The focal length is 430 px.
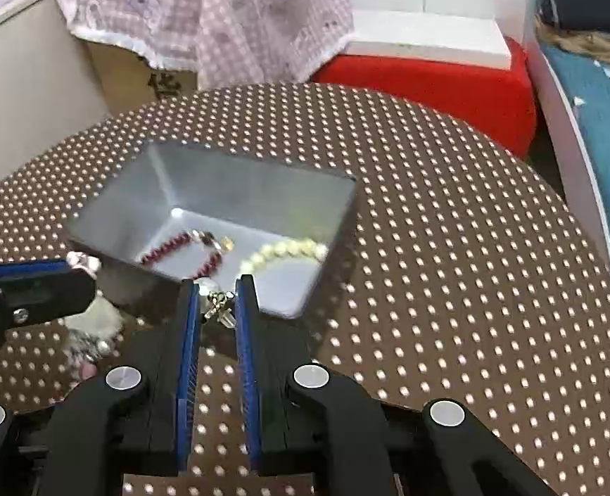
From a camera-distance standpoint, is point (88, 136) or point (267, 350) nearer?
point (267, 350)

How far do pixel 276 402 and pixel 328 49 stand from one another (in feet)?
4.15

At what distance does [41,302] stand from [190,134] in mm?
296

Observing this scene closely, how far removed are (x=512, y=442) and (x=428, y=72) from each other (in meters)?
1.16

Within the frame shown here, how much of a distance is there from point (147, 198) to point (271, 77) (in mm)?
782

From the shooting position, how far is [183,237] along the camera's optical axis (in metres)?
0.30

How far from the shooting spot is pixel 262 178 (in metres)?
0.26

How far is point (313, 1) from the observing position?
1.11 metres

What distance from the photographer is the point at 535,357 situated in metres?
0.23

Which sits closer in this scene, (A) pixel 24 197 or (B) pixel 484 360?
(B) pixel 484 360

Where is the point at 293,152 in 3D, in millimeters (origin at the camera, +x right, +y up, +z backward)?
(-9, 80, -363)

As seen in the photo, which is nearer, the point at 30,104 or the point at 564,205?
the point at 564,205

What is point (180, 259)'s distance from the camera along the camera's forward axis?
0.29 meters

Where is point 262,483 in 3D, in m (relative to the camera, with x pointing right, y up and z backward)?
(-0.015, -0.119, -0.196)

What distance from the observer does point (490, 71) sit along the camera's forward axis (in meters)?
1.12

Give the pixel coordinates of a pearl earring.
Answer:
(219, 302)

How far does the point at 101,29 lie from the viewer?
0.85 m

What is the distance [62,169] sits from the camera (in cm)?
37.3
